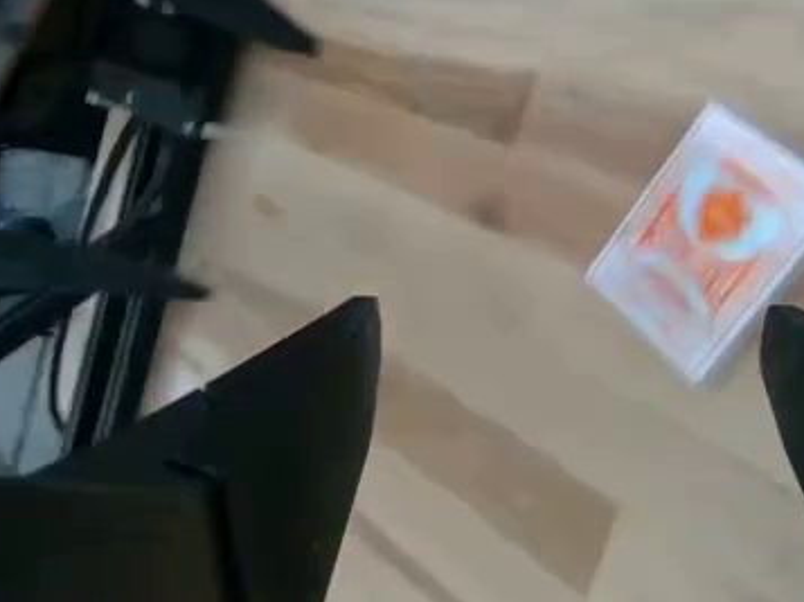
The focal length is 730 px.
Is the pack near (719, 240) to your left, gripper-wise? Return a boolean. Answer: false
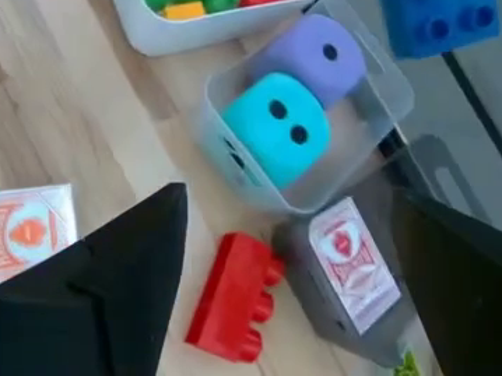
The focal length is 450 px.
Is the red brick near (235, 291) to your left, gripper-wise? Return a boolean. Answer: true
